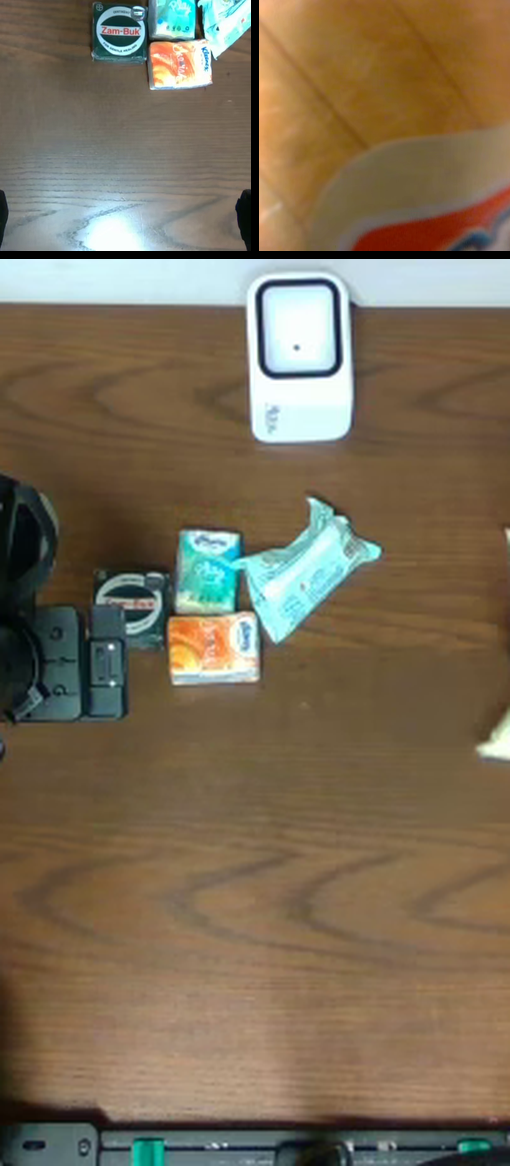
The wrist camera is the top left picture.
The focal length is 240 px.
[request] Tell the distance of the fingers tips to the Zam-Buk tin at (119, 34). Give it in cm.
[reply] ~21.8 centimeters.
